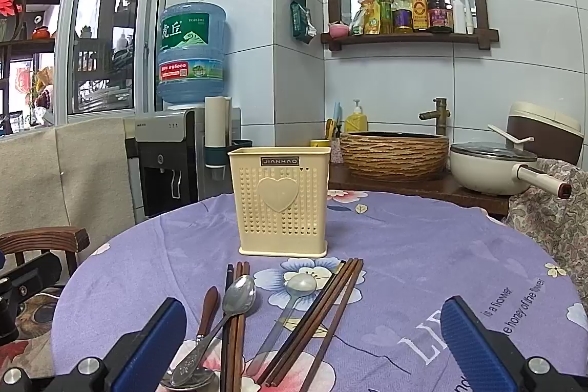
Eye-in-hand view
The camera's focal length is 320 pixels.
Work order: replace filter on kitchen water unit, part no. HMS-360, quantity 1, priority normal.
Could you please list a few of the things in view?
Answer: Chopsticks, spoons, basket, water dispenser, pan, table
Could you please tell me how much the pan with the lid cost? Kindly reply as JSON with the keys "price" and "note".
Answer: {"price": null, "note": "The price can't be told from the photo."}
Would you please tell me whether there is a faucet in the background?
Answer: Yes, there is.
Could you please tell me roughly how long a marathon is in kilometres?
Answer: About 42 kilometres
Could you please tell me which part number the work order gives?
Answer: The part number given is HMS-360.
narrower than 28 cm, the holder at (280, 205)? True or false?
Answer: true
